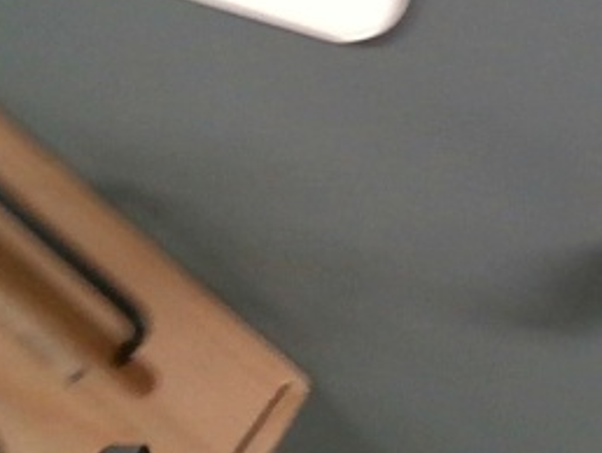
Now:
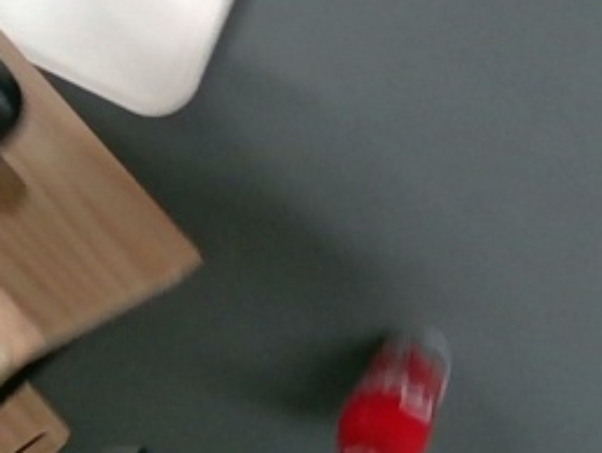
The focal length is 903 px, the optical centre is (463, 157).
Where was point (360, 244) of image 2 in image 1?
[590, 144]
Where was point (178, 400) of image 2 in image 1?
[415, 331]
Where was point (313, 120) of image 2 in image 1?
[528, 22]
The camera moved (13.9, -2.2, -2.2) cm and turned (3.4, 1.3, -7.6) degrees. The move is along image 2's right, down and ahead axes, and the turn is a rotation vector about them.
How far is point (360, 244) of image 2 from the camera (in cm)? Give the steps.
In image 1: (590, 144)
Lens distortion: small
Without the rotation = (590, 144) rotated by (-3.4, -1.3, 7.6) degrees = (566, 213)
Shift in x = 566 - 360 = 206 px
Pixels from centre = 566 - 463 = 103 px
Depth = (focal length * move right - pixels from centre * move ahead) / shift = (903 * 13.9 - 103 * (-2.2)) / 206 = (12551.7 - (-226.6)) / 206 = 12778.3 / 206 = 62.0 cm
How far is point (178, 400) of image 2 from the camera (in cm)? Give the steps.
In image 1: (415, 331)
Lens distortion: small
Without the rotation = (415, 331) rotated by (-3.4, -1.3, 7.6) degrees = (367, 378)
Shift in x = 367 - 178 = 189 px
Pixels from centre = 367 - 463 = -96 px
Depth = (focal length * move right - pixels from centre * move ahead) / shift = (903 * 13.9 - (-96) * (-2.2)) / 189 = (12551.7 - 211.2) / 189 = 12340.5 / 189 = 65.3 cm
